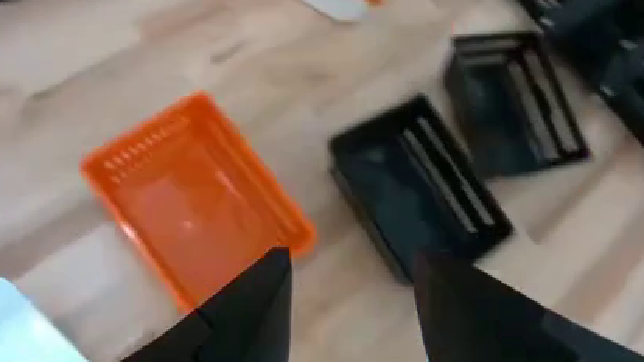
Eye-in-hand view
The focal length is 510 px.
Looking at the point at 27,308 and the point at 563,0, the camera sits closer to the point at 27,308.
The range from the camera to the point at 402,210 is 0.486 meters.
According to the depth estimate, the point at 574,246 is 0.540 meters from the camera.
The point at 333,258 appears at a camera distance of 0.459 meters.
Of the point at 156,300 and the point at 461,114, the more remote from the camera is the point at 461,114.
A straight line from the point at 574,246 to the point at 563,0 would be 0.315 meters long.
